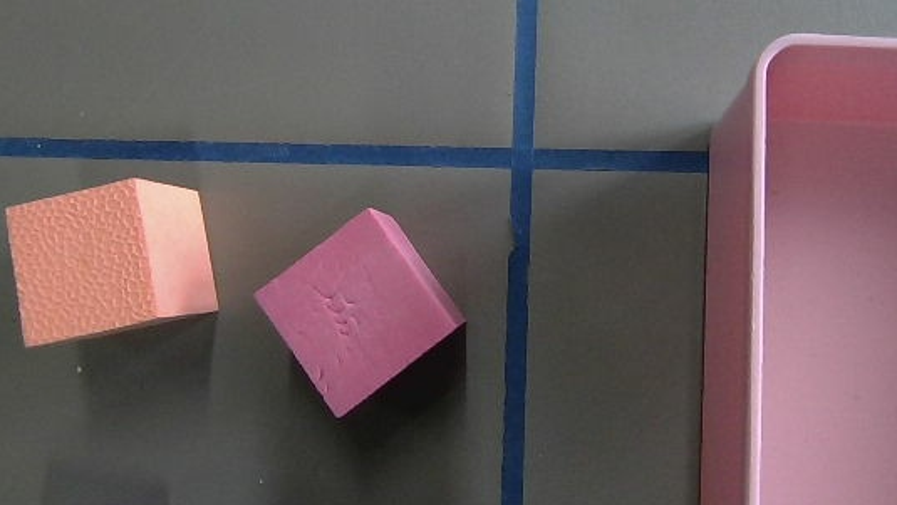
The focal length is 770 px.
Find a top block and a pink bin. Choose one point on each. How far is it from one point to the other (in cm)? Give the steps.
Top block: at (109, 259), depth ≈ 32.2 cm
Pink bin: at (847, 463), depth ≈ 34.3 cm
Offset across the image ≈ 33.0 cm
Depth offset = 34.3 - 32.2 = 2.1 cm
Total distance = √(offset across the image² + depth offset²) = √(33.0² + 2.1²) = 33.1 cm
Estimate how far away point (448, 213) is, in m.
0.372
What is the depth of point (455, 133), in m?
0.375
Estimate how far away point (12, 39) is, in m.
0.400
